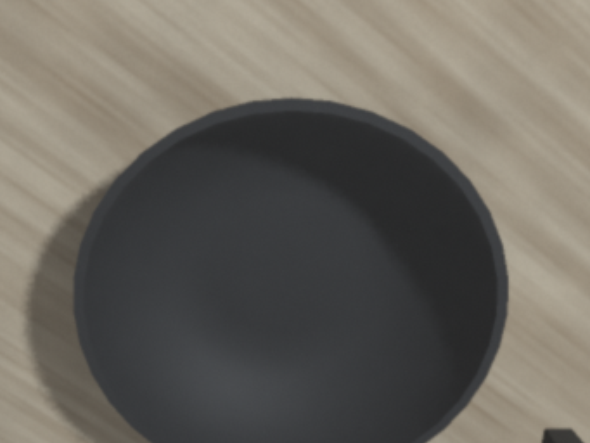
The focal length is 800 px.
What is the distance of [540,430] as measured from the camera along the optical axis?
281 millimetres

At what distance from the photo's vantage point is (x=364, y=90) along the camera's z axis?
0.771 ft

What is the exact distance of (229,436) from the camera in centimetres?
25.0

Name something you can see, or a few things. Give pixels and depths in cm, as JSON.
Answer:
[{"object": "bowl", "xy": [291, 293], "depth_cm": 25.4}]

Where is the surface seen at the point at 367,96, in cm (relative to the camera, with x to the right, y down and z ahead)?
(2.1, -3.6, 23.6)

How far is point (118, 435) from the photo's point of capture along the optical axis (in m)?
0.276

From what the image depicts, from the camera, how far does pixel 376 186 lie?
0.238 metres

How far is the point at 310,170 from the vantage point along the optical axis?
239 mm

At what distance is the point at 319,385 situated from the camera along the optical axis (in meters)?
0.260

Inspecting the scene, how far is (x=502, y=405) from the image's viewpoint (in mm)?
277
